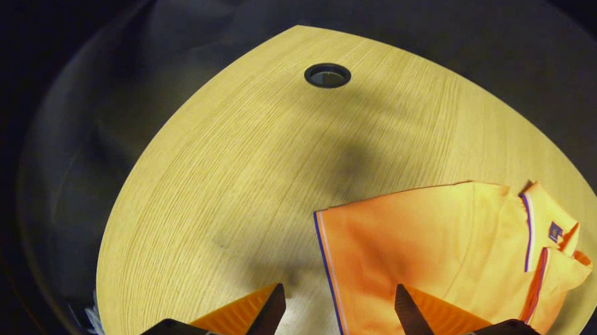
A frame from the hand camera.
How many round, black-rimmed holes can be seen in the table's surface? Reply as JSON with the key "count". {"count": 1}
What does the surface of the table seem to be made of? Wood or wood-effect laminate
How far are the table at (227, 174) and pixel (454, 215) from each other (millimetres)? 219 mm.
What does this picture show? A gripper with orange and black fingers is above a light wood-grain table, where a piece of orange fabric with striped edging lies partly bunched up.
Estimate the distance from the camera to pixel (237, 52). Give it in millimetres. 400 mm.
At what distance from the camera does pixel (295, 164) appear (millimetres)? 194 mm.
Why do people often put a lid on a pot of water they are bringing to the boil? The lid traps heat, so the water boils sooner.
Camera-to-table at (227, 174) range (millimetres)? 196 mm.
